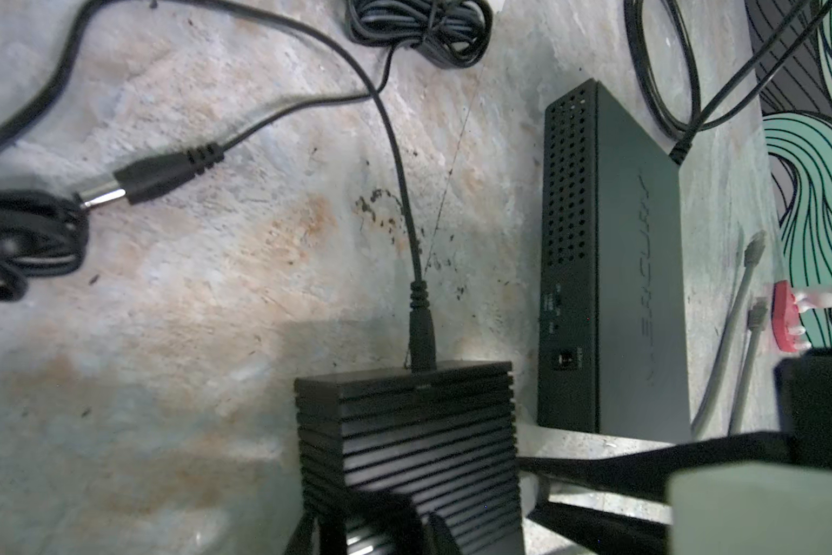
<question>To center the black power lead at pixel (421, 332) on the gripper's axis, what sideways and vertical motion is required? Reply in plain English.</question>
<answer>To line the gripper up with the black power lead at pixel (421, 332) in its own frame, it should move 18 mm to the right and 34 mm up.</answer>
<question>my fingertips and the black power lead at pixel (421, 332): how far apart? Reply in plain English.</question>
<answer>The black power lead at pixel (421, 332) is 55 mm away.</answer>
